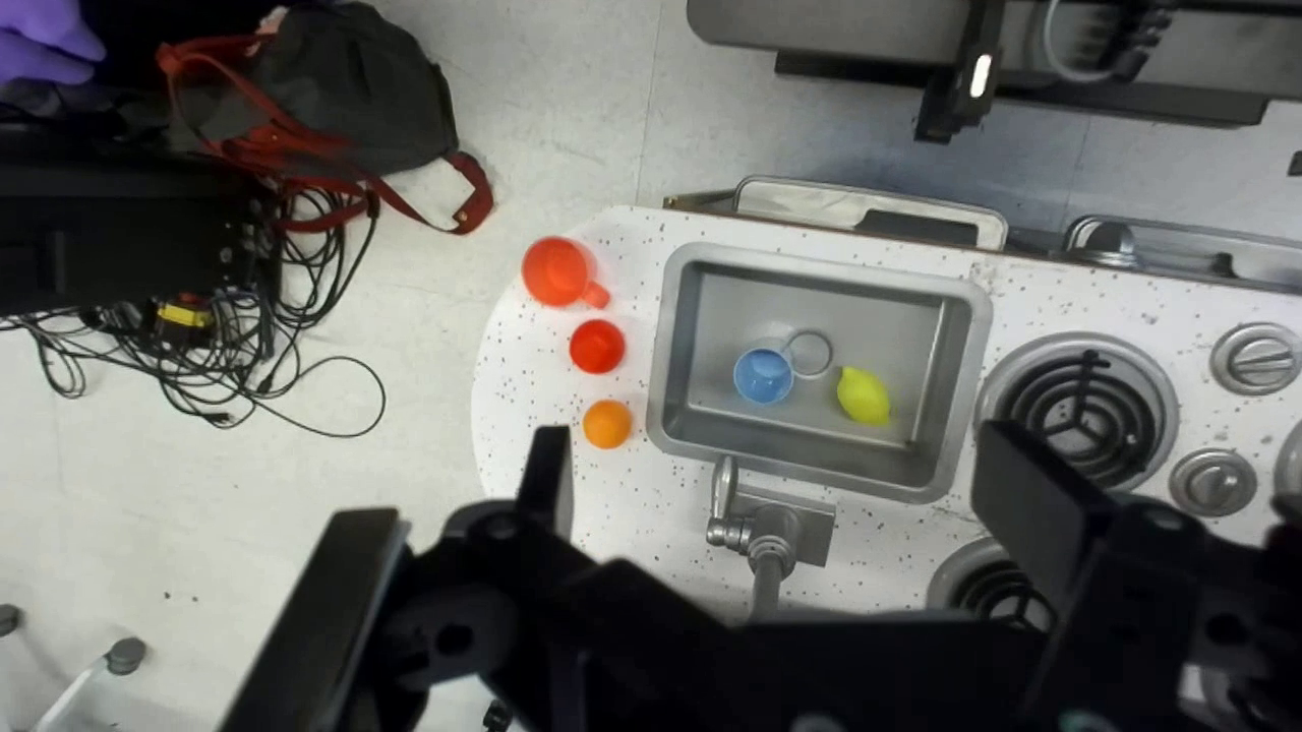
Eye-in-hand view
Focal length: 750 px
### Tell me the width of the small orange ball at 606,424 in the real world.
About 1.7 inches.

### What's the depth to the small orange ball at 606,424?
Around 24.5 inches.

